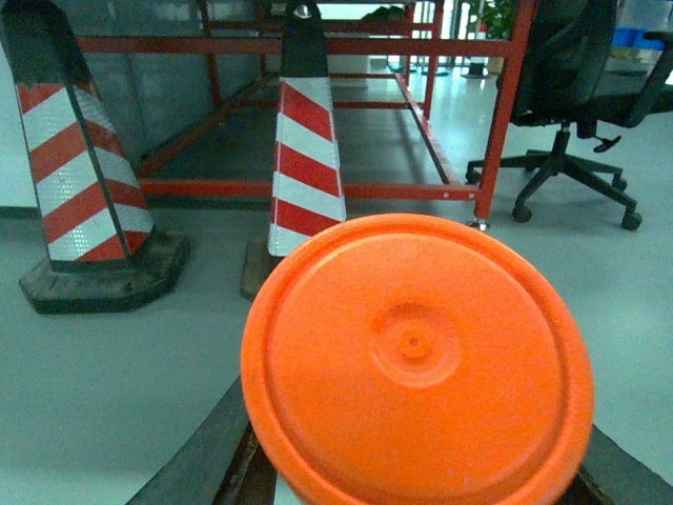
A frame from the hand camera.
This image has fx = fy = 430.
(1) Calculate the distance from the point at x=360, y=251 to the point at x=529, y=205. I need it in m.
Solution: 1.744 m.
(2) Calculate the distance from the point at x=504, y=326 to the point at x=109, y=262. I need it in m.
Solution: 1.163 m.
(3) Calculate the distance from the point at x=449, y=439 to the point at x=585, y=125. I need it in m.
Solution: 1.818 m.
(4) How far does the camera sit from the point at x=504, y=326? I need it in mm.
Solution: 64 mm.
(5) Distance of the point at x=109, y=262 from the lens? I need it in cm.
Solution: 105.6 cm.
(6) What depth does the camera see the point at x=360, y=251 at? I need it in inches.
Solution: 2.6 in.
